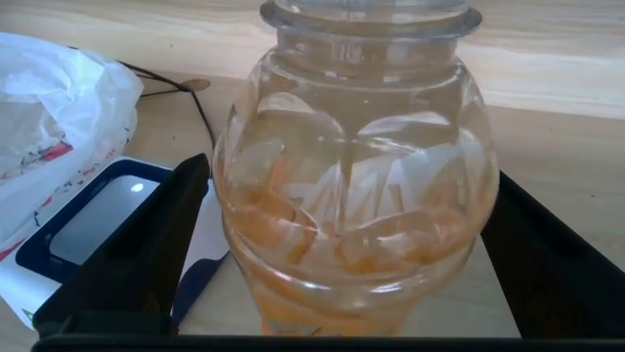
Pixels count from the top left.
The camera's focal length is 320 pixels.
Need the closer of the spot at pixel <229, 267> and the scanner at <93, 220> to the camera.
[a] the spot at pixel <229, 267> [b] the scanner at <93, 220>
[b]

Need the closer of the spot at pixel <581, 221> and the spot at pixel <515, 104> to the camera.
[a] the spot at pixel <515, 104> [b] the spot at pixel <581, 221>
[b]

Need the closer of the spot at pixel <73, 254> and the spot at pixel <232, 16> to the camera.
[a] the spot at pixel <73, 254> [b] the spot at pixel <232, 16>
[a]

Give an estimate of the distance between the scanner at <93, 220> and the spot at pixel <515, 104>.
[a] 19.5 inches [b] 39.2 inches [c] 4.8 inches [d] 9.6 inches
[a]

How much distance separates the camera from the spot at pixel <44, 65>?
[a] 7.1 inches [b] 14.6 inches
[b]

If I drew a straight line from the spot at pixel <232, 16> to the spot at pixel <581, 221>, how long would it be?
[a] 73.3 inches [b] 19.2 inches [c] 9.8 inches [d] 37.5 inches
[b]

How far is the spot at pixel <577, 145> from where the picture was taken?
[a] 5.2 inches [b] 8.7 inches [c] 14.5 inches
[c]

